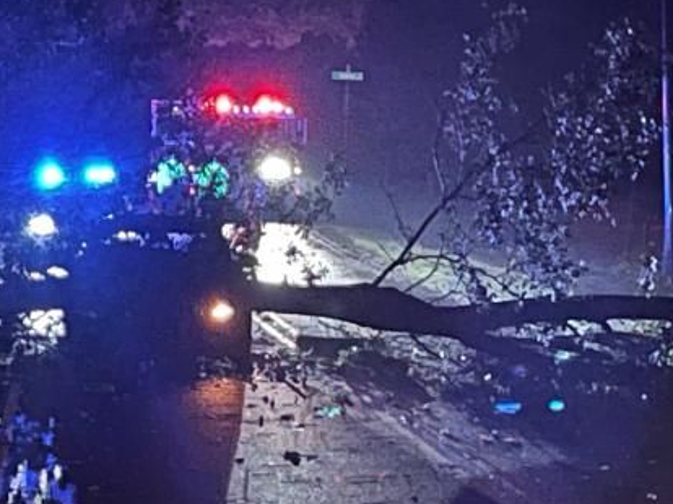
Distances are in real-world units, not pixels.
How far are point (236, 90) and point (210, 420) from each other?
14.2ft

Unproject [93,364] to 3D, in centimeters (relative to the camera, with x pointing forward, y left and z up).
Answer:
(1323, 226, -105)

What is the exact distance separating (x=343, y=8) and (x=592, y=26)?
6579 millimetres

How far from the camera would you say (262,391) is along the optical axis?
493 inches

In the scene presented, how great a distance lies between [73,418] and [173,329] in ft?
6.54

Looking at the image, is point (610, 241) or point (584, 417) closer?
point (584, 417)

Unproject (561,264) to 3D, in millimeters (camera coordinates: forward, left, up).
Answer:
(13054, -2046, -112)

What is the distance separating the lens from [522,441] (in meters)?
10.6

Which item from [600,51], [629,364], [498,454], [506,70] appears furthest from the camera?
[506,70]

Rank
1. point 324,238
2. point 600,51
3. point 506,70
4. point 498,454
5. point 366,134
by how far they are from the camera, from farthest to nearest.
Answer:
1. point 366,134
2. point 506,70
3. point 324,238
4. point 600,51
5. point 498,454

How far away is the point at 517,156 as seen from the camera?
13.6 m

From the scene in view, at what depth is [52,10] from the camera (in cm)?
1199

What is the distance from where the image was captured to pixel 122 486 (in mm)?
9086

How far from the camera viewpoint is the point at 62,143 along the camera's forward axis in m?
12.5

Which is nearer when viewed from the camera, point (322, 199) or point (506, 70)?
point (322, 199)

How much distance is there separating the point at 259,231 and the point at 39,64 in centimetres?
257

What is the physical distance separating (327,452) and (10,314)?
3.43 m

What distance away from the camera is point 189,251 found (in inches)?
505

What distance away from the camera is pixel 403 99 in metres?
44.3

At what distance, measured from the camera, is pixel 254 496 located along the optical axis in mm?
8752

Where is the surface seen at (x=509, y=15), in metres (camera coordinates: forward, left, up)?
(13.68, -1.64, 2.24)

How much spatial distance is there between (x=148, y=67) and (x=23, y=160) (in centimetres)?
147

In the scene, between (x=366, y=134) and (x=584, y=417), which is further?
(x=366, y=134)
